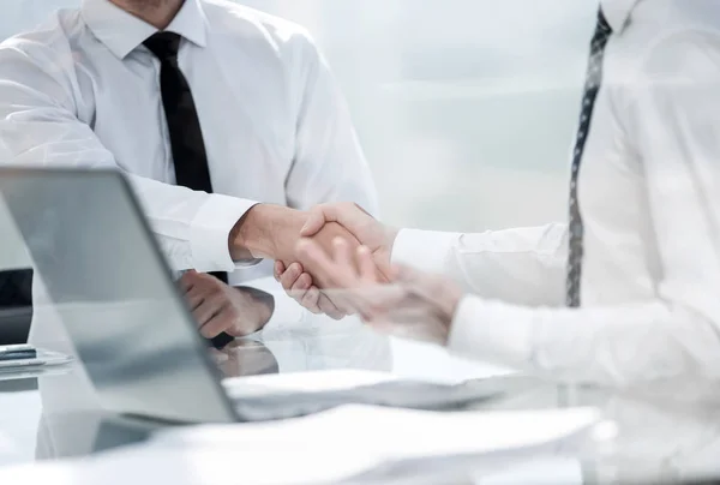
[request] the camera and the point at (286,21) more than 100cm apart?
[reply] Yes.
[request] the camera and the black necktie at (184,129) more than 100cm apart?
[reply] Yes.
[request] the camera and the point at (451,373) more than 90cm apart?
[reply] Yes.
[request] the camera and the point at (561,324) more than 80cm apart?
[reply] Yes.
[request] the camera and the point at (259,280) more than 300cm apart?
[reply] No.
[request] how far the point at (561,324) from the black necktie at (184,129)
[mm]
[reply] Approx. 590mm.
